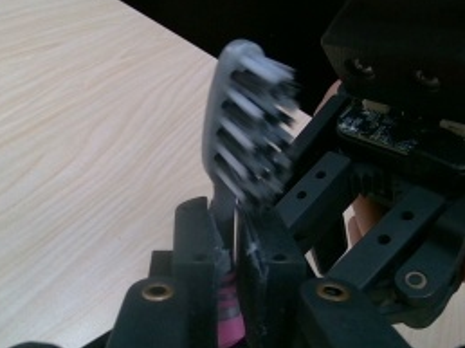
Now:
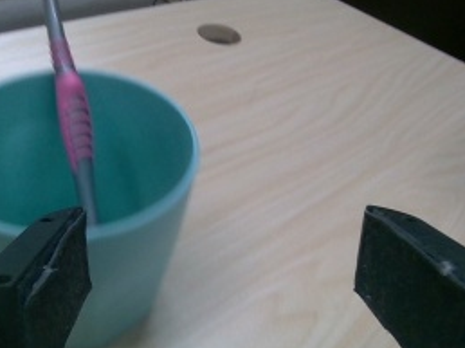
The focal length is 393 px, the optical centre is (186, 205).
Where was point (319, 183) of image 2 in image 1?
[53, 258]
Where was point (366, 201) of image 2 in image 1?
[105, 269]
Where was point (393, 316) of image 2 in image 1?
on the gripper
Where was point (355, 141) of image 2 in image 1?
[105, 190]
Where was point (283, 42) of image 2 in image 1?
[39, 63]
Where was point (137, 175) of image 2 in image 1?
out of view
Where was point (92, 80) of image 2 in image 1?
out of view
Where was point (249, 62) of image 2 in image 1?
out of view
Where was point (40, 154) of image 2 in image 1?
out of view
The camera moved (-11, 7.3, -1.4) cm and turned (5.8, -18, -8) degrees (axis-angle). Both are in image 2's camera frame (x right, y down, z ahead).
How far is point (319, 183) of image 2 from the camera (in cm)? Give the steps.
Match in image 1: (53, 258)
Lens distortion: small
With the camera's turn undone = (53, 258) rotated by (-5.8, 18, 8) degrees = (171, 285)
Parallax in x = 171 - 319 = -148 px
Pixels from centre = 171 - 186 = -15 px
Depth = (focal length * move right - pixels from centre * move ahead) / parallax = (393 * (-11) - (-15) * (-1.4)) / (-148) = (-4323 - 21) / (-148) = -4344 / (-148) = 29.4 cm
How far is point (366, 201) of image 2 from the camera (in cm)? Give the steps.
Match in image 1: (105, 269)
Lens distortion: small
With the camera's turn undone = (105, 269) rotated by (-5.8, 18, 8) degrees = (218, 306)
Parallax in x = 218 - 366 = -148 px
Pixels from centre = 218 - 186 = 32 px
Depth = (focal length * move right - pixels from centre * move ahead) / parallax = (393 * (-11) - 32 * (-1.4)) / (-148) = (-4323 - (-44.8)) / (-148) = -4278.2 / (-148) = 28.9 cm
